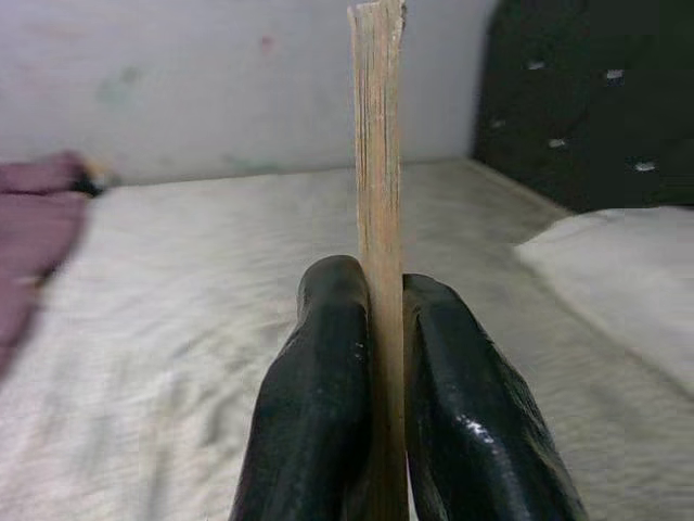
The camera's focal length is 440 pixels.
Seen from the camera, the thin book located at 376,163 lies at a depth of 9 cm.
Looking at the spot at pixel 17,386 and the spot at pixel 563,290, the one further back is the spot at pixel 563,290.
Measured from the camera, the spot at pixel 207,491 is 49 cm away.
